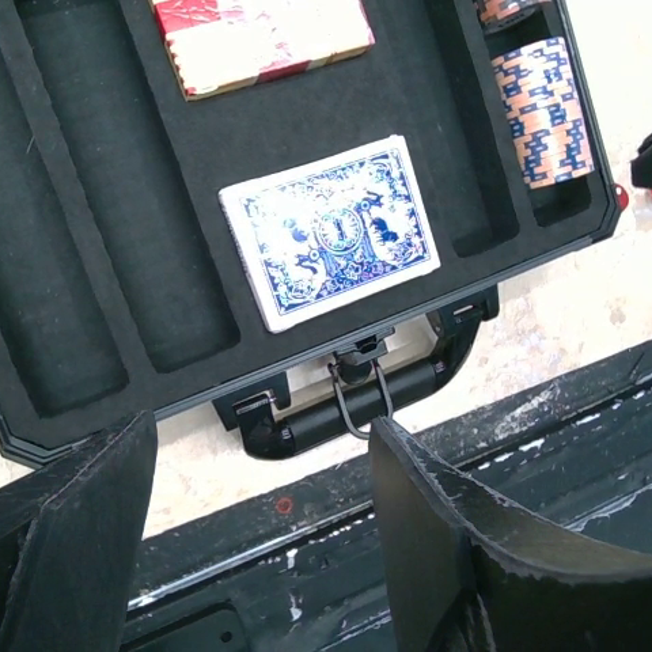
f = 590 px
Operator: Work out how far the blue card deck at (325, 220) is from the camera's viewpoint. Reply in plain English.
Robot: Maybe 26.6 centimetres.
Operator: What's the minimum gripper opening that fits around the blue card deck at (325, 220)? Reply in plain English.
Robot: 9.0 centimetres
Operator: What is the distance between the camera and the case at (57, 163)? Reply in plain English.
Robot: Its depth is about 24.0 centimetres.
